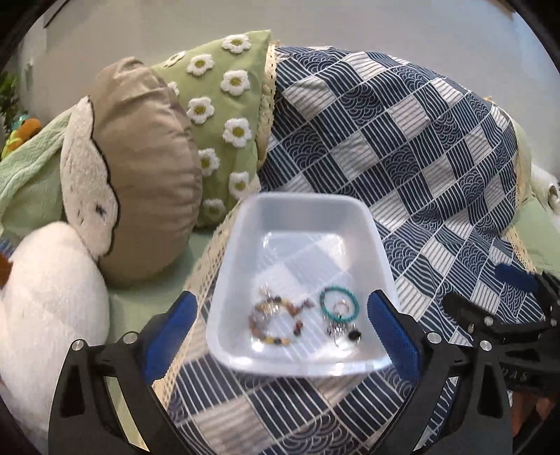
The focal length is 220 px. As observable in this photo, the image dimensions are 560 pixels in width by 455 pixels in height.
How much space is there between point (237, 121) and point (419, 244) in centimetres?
40.1

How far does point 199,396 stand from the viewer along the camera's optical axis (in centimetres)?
19.3

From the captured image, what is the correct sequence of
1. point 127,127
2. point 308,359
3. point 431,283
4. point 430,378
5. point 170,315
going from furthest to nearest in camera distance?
point 431,283 → point 308,359 → point 127,127 → point 170,315 → point 430,378

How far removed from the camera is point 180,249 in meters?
0.275

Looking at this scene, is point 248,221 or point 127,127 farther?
point 248,221

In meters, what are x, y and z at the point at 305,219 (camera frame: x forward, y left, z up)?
(0.387, -0.046, 0.024)

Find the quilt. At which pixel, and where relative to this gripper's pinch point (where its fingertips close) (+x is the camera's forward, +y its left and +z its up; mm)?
[402, 139], offset (217, -241, 218)

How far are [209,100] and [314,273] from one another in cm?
32.0

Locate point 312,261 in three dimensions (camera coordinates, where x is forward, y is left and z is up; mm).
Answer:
(353, -54, -47)

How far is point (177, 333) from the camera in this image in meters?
0.083

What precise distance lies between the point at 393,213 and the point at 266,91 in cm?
36.1

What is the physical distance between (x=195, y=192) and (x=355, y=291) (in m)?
0.265

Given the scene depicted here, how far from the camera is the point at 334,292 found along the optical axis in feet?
1.015

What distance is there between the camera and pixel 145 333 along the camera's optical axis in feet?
0.220

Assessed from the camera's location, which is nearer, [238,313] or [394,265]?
[238,313]

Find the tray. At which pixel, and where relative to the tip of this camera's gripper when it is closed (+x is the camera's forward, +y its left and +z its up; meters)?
(300, 207), offset (0.245, -0.037, 0.080)

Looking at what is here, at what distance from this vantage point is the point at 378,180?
1.326 ft

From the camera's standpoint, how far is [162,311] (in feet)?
0.919

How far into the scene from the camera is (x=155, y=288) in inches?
12.14
